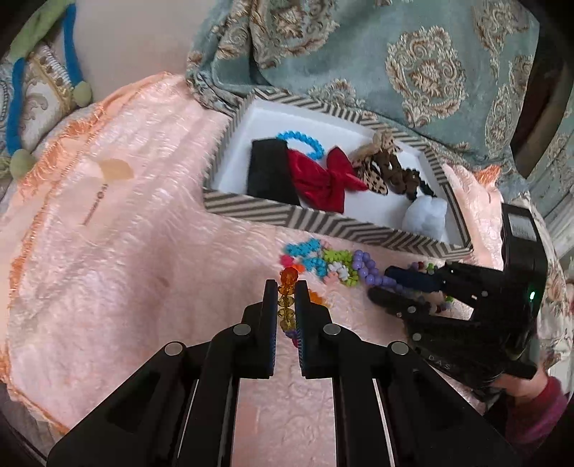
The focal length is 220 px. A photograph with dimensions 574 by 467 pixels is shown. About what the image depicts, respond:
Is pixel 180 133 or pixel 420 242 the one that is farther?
pixel 180 133

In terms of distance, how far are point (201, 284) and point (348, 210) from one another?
0.172 m

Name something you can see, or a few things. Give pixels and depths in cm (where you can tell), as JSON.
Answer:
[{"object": "red bow", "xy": [323, 180], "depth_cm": 23.1}, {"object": "blue bead bracelet", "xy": [303, 138]}, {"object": "striped box", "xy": [323, 219], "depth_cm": 19.5}]

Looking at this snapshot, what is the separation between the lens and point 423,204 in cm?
22.7

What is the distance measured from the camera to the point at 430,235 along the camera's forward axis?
205 mm

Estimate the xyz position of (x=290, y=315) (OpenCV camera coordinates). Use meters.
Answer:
(0.003, 0.045, 0.119)

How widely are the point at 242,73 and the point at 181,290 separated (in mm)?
375

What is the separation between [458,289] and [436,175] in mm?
238

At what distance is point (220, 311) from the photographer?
158 millimetres

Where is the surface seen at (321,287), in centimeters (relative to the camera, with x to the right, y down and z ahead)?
(3.2, 4.5, 18.8)

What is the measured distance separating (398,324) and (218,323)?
16.4 cm

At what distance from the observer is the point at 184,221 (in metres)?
0.190

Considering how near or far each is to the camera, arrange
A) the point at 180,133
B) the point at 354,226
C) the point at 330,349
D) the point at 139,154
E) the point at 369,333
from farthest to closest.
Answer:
the point at 180,133 → the point at 139,154 → the point at 354,226 → the point at 369,333 → the point at 330,349

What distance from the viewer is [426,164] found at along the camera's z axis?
33.2cm

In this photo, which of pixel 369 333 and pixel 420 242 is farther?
pixel 420 242

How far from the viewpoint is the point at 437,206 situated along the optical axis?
0.740 ft

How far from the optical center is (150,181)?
0.215 meters

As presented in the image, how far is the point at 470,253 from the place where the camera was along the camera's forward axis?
0.708 feet
